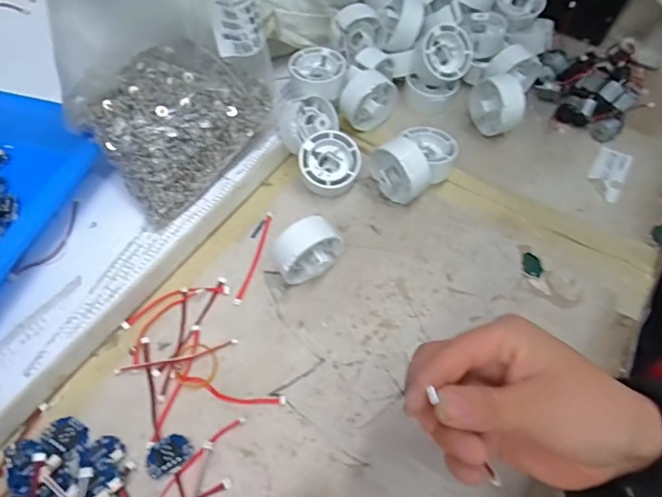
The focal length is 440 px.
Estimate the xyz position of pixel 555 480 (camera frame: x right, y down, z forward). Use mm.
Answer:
(108, 111, 209)

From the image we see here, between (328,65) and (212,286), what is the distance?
0.815ft

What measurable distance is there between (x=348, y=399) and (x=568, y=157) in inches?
13.20

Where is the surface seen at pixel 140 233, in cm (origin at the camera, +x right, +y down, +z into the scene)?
(-15.3, -1.2, 35.1)

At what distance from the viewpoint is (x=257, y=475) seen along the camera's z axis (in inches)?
11.09

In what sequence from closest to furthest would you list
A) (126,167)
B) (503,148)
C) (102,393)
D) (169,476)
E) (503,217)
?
(169,476), (102,393), (126,167), (503,217), (503,148)

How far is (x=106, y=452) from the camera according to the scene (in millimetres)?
285

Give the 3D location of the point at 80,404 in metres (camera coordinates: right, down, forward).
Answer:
(-0.175, 0.109, 0.303)

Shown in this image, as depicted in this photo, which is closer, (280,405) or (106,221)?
(280,405)

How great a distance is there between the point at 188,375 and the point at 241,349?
42mm

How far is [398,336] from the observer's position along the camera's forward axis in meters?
0.34

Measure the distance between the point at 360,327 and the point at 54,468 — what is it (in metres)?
0.22

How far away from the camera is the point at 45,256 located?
33.6 centimetres

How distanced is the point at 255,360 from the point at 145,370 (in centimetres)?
7.9

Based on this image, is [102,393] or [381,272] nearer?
[102,393]

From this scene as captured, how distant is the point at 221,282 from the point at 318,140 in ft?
0.50

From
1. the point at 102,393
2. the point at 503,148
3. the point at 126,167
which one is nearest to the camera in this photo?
the point at 102,393

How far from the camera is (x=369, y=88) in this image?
1.360ft

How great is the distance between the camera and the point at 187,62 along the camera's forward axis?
0.36 metres

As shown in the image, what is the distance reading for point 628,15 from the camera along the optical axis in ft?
1.98

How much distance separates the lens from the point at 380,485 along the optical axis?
0.919 ft

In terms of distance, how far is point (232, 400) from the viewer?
308 mm

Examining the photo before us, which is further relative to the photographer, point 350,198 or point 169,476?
point 350,198
